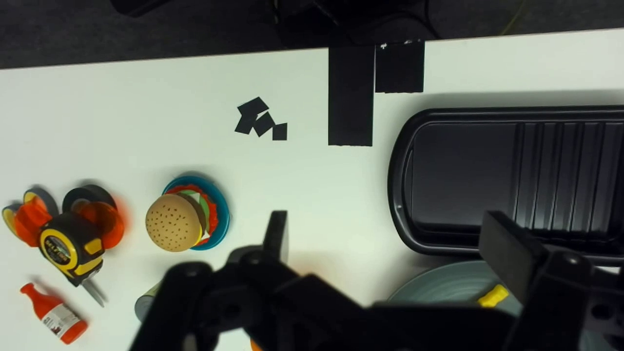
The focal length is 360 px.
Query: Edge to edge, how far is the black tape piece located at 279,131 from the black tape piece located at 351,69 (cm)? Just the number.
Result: 5.1
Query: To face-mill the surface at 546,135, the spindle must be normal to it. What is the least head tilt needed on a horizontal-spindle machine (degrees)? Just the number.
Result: 88
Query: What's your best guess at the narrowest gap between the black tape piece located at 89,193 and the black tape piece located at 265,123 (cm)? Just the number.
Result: 22.6
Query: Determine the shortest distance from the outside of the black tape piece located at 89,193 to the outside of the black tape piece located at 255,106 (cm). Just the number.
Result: 22.0
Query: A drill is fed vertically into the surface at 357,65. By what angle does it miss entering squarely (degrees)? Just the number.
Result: 0
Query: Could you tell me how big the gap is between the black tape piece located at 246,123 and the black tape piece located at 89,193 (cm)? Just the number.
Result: 20.4
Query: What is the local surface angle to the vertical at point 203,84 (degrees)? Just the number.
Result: 90
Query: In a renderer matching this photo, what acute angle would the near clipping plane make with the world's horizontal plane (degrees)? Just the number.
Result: 18
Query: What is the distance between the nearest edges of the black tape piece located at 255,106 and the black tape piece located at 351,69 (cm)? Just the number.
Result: 7.2
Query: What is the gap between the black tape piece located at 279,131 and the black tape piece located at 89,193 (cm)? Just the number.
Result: 24.3
